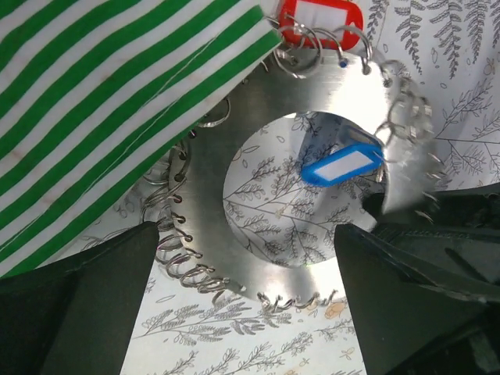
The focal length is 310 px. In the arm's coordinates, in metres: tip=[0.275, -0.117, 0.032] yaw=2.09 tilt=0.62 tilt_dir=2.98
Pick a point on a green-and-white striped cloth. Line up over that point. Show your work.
Green-and-white striped cloth: pixel (106, 80)
Going straight down, the gripper lands at: (227, 209)
Offset right in the picture ≈ -0.049 m
Offset up in the picture ≈ 0.071 m
Picture right, in the arm's axes = (cos(yaw), sin(yaw)) = (cos(2.09), sin(2.09)) = (-0.496, 0.868)
Picture up, in the arm's axes = (-sin(yaw), cos(yaw)) = (-0.868, -0.496)
Move = offset right × picture right + offset up × picture up = -0.049 × (-0.496, 0.868) + 0.071 × (-0.868, -0.496) = (-0.037, -0.078) m
Goal = tip + move = (0.275, -0.117) + (-0.037, -0.078) = (0.238, -0.195) m
Distance to move = √((-0.037)² + (-0.078)²) = 0.086 m
Already lined up (within 0.02 m)? 0.086 ≥ 0.02, so no
